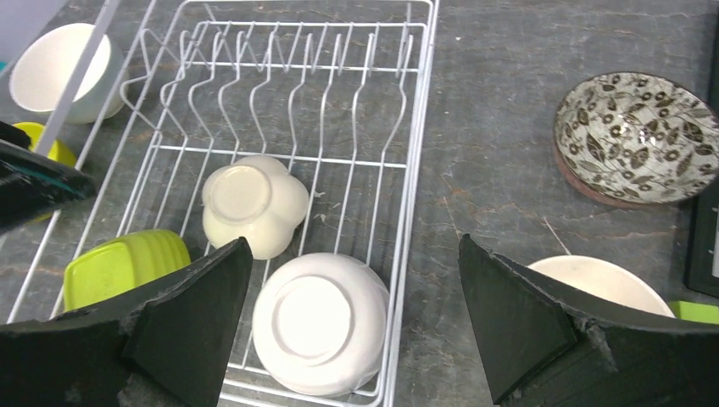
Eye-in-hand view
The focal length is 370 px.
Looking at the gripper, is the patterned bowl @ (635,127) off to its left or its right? right
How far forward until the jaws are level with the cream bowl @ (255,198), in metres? 0.113 metres
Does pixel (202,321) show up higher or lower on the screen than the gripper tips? lower
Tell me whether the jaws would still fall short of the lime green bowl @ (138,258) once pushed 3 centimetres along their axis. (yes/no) yes
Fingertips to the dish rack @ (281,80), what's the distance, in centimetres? 32.7 centimetres
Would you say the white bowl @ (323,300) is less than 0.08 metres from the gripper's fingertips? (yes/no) no
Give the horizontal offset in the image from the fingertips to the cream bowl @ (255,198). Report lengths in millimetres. 83 millimetres left
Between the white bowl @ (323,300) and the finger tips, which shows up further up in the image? the finger tips
